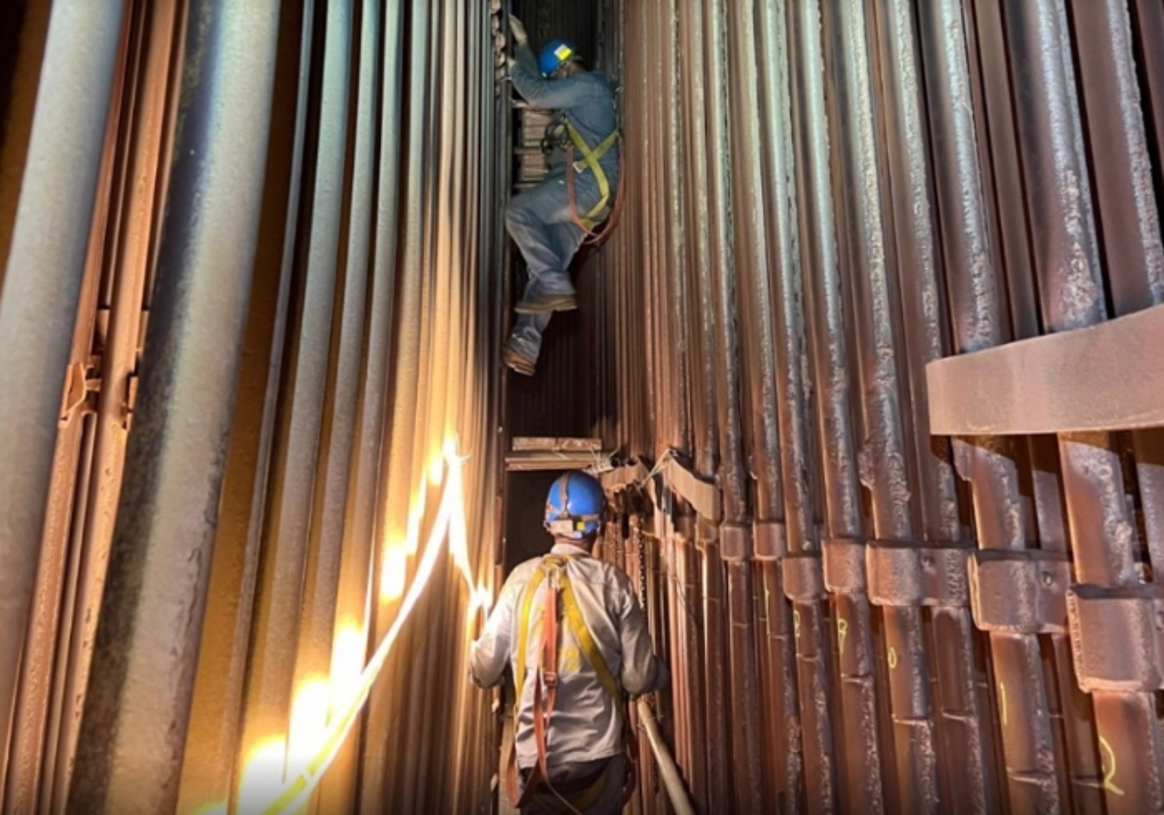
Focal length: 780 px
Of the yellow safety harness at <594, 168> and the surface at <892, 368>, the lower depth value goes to the surface at <892, 368>.
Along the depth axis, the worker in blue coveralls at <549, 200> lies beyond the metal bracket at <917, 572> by 2330 millimetres.
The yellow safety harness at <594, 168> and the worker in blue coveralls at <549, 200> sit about 235 millimetres from each other.
